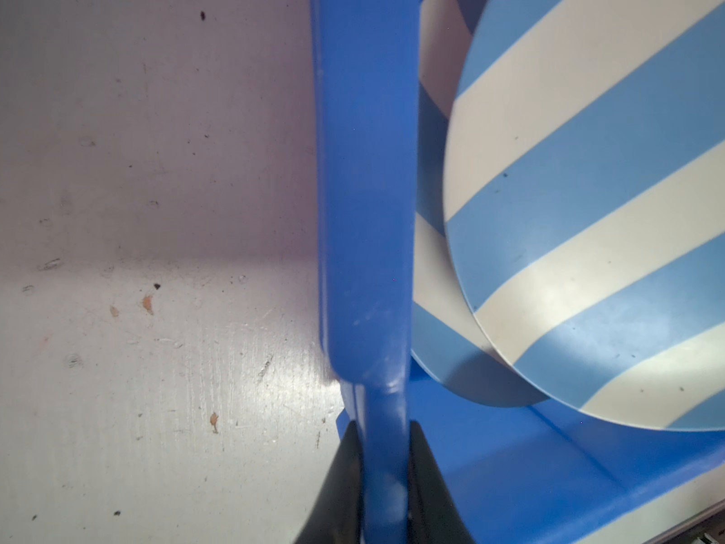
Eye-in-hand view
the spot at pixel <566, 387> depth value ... 4.8 in.
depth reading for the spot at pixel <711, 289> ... 4.0 in.
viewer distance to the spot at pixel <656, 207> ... 3.9 in.
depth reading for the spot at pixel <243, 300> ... 6.0 in.
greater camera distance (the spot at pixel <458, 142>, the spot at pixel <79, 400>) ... The spot at pixel <79, 400>.
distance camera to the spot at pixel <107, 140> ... 4.9 in.
